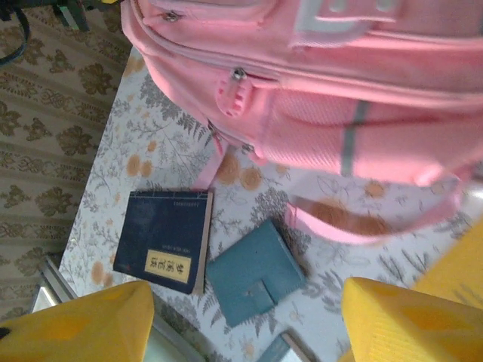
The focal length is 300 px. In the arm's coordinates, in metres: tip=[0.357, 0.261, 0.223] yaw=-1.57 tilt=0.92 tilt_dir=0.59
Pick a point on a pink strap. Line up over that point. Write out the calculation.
Pink strap: pixel (349, 235)
Spot straight below the gripper: (386, 273)
Offset right in the picture ≈ -0.028 m
Offset up in the picture ≈ 0.035 m
Picture right, in the arm's axes = (cos(yaw), sin(yaw)) = (cos(-1.57), sin(-1.57)) = (0.001, -1.000)
Picture up, in the arm's axes = (-sin(yaw), cos(yaw)) = (1.000, 0.001)
Move = offset right * picture right + offset up * picture up = -0.028 * (0.001, -1.000) + 0.035 * (1.000, 0.001) = (0.035, 0.028) m
New position = tip + move = (0.357, 0.261) + (0.035, 0.028) = (0.392, 0.289) m
Length of the move = sqrt(0.035^2 + 0.028^2) = 0.045 m
Already lined up (within 0.02 m)? 0.045 >= 0.02, so no
